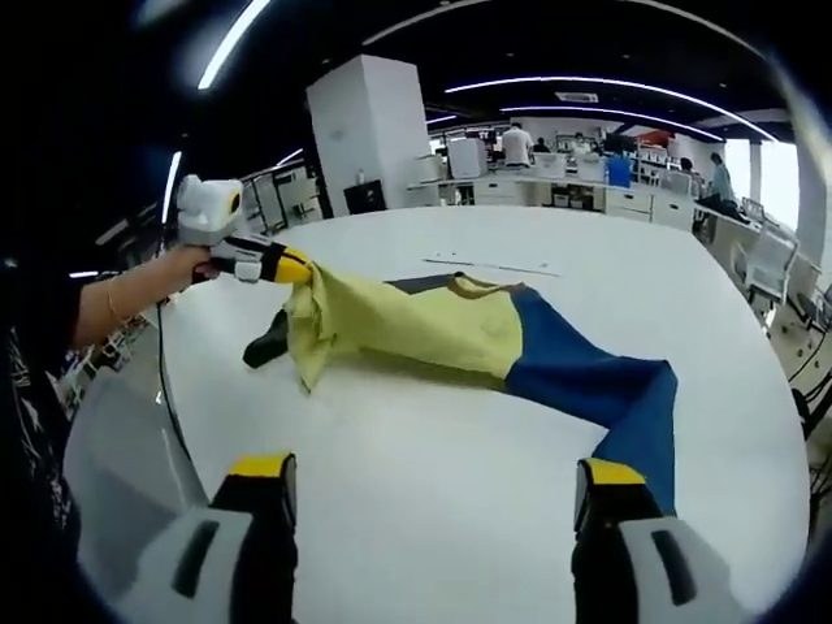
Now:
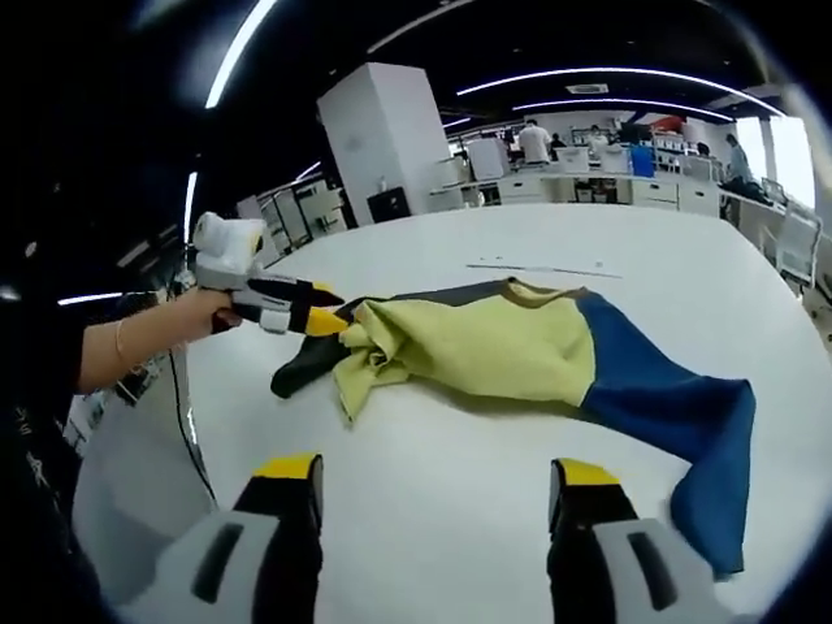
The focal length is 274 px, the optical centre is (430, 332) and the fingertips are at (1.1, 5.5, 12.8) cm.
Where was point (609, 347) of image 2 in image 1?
[535, 333]
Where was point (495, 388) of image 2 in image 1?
[433, 360]
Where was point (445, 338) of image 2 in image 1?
[390, 318]
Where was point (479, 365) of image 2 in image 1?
[420, 342]
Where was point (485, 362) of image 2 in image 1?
[426, 339]
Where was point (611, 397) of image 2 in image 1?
[533, 372]
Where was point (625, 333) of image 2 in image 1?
[552, 323]
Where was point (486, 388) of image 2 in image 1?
[426, 360]
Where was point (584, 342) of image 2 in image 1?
[514, 328]
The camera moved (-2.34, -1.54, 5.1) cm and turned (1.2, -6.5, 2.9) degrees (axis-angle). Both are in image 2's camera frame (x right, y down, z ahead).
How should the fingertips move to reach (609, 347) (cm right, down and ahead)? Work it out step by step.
Same point in image 1: (535, 333)
Lens distortion: too large to triangulate
Depth ≈ 24.1 cm
Right of the camera ≈ 18.5 cm
Down from the camera ≈ 1.6 cm
Offset = (right, down, depth) - fingertips = (18.5, 1.6, 24.1) - (1.1, 5.5, 12.8) = (17.4, -3.9, 11.3) cm
If I closed now, would that point be between the fingertips? no
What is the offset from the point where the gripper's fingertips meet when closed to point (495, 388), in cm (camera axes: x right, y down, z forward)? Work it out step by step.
Same point in image 1: (433, 360)
Lens distortion: too large to triangulate
Depth ≈ 23.9 cm
Right of the camera ≈ 5.9 cm
Down from the camera ≈ 5.0 cm
Offset = (right, down, depth) - fingertips = (5.9, 5.0, 23.9) - (1.1, 5.5, 12.8) = (4.8, -0.5, 11.1) cm
If I closed now, would that point be between the fingertips? no
